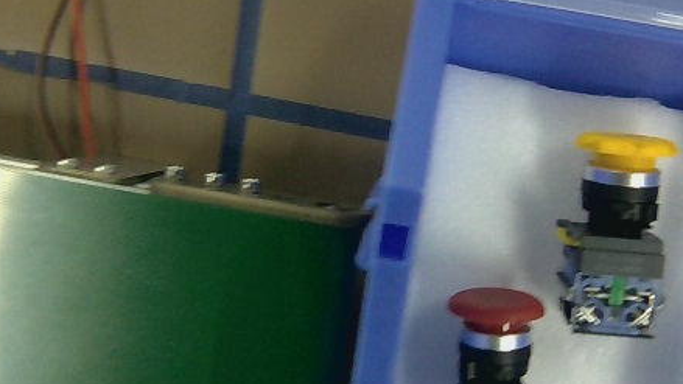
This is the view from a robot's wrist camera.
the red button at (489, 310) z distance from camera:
27.9 cm.
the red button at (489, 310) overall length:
3.7 cm.
